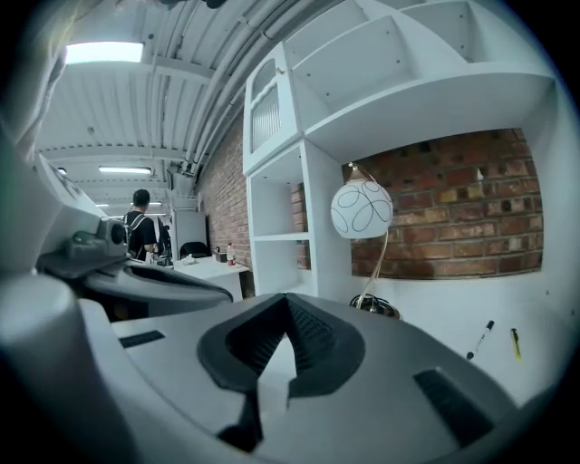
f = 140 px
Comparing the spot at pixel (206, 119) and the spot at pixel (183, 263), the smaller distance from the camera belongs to the spot at pixel (183, 263).
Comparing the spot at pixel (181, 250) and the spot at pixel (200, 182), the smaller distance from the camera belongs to the spot at pixel (181, 250).
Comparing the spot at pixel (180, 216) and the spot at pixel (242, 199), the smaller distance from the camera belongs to the spot at pixel (242, 199).
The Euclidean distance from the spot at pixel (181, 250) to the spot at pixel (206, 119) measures 2.0 metres.
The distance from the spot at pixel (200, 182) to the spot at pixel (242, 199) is 2.4 metres.
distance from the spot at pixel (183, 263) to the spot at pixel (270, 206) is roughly 1.4 metres
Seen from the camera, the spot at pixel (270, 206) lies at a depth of 0.6 metres.
